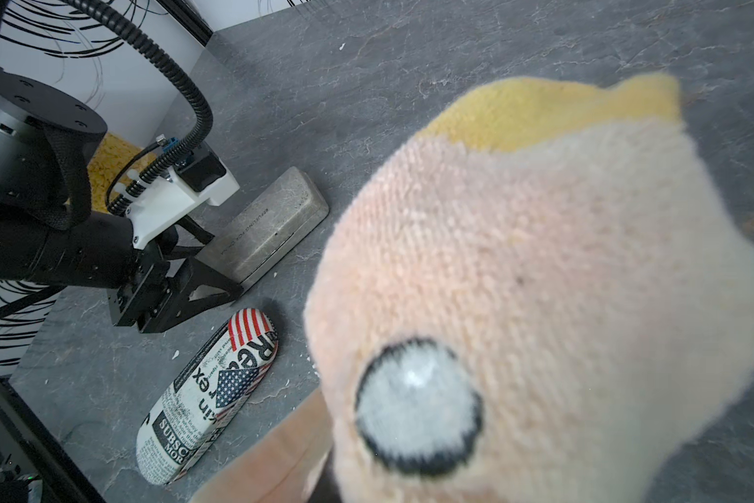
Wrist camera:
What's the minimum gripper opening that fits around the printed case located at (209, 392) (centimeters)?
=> Approximately 6 cm.
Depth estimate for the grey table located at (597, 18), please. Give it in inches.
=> Approximately 12 in.
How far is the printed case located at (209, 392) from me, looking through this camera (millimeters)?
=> Approximately 292 mm.
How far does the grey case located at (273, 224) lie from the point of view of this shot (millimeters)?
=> Approximately 343 mm.
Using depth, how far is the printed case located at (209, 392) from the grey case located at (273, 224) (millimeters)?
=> Approximately 151 mm.
